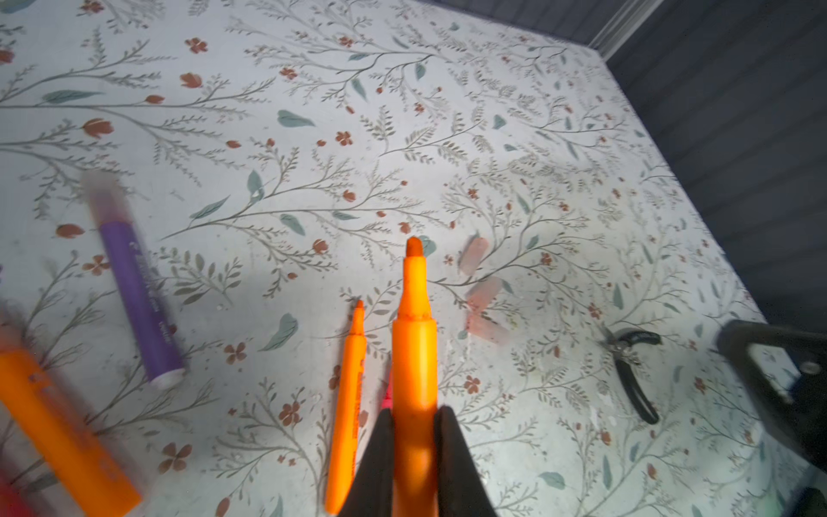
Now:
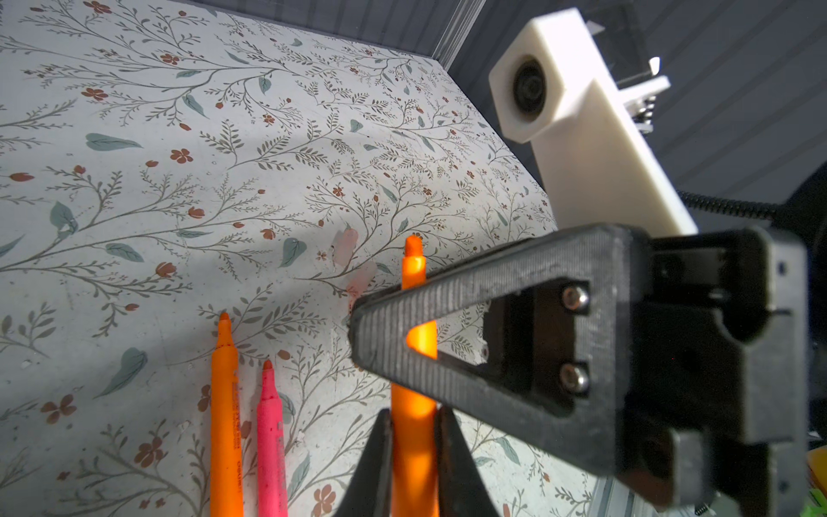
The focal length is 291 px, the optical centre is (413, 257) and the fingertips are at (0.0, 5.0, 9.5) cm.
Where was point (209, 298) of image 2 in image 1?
[349, 281]
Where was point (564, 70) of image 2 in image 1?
out of view
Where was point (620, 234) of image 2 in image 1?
out of view
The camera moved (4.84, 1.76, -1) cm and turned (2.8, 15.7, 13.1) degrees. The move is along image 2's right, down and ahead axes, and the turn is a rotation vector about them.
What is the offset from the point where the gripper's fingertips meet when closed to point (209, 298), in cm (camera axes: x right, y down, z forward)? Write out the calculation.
In image 1: (349, 281)
Lens distortion: small
With the camera's turn undone = (349, 281) rotated by (-2.8, -15.7, -13.1) degrees = (268, 324)
Shift in x = 268 − 209 = 59 px
Pixels from centre = 268 − 413 = -145 px
Depth = (focal length × move right − pixels from centre × move ahead) ÷ shift = (291 × 4.84 − (-145) × (-1)) ÷ 59 = (1408.44 − 145) ÷ 59 = 1263.44 ÷ 59 = 21.4 cm
Right of the camera ≈ -15.1 cm
Down from the camera ≈ 2.8 cm
From the fingertips = (right, down, depth) − fingertips = (-15.1, 2.8, 21.4) − (0.0, 5.0, 9.5) = (-15.1, -2.2, 11.9) cm
Would the fingertips close on that exact spot? no
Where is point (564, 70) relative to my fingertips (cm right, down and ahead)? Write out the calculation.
In image 1: out of view, so can't triangulate
Depth ≈ 9.5 cm
Right of the camera ≈ 5.0 cm
Down from the camera ≈ -5.8 cm
From the fingertips = (right, down, depth) − fingertips = (5.0, -5.8, 9.5) − (0.0, 5.0, 9.5) = (5.0, -10.8, 0.0) cm
Would the fingertips close on that exact spot? no
